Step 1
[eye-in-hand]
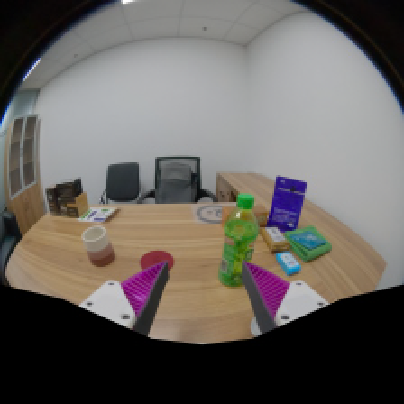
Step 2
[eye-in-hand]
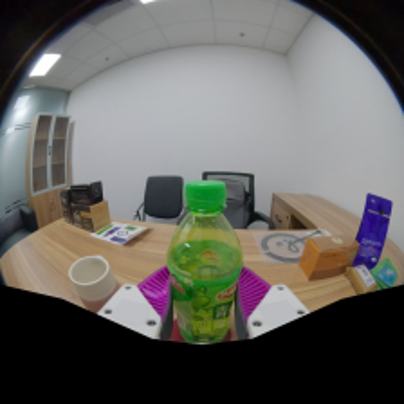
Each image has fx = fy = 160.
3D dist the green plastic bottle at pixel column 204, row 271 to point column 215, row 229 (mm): 26
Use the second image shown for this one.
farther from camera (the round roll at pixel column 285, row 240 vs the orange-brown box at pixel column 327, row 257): round roll
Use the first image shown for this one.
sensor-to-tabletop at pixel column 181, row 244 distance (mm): 452
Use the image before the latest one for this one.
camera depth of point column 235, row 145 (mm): 1781
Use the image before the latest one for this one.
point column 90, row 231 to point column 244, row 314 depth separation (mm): 109
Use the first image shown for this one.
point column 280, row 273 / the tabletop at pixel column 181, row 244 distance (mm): 291
